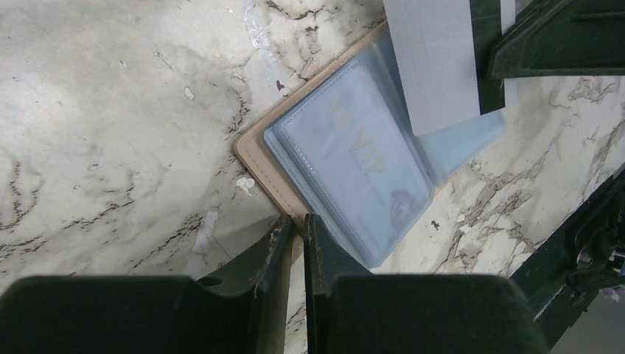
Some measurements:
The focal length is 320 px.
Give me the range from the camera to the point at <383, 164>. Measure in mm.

In camera coordinates, the point at <383, 164> has a depth of 166 millimetres.

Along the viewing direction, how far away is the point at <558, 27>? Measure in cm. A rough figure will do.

The estimated depth of the point at <558, 27> from the camera is 14 centimetres.

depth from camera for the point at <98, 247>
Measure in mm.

The z-distance from the camera to the point at <98, 247> is 117 millimetres.

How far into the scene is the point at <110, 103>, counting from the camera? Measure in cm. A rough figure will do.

From where the picture was taken, the point at <110, 103> is about 11 centimetres away.

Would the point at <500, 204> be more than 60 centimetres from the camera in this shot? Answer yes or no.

no

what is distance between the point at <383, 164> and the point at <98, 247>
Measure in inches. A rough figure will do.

The point at <98, 247> lies at a distance from the point at <383, 164> of about 5 inches.

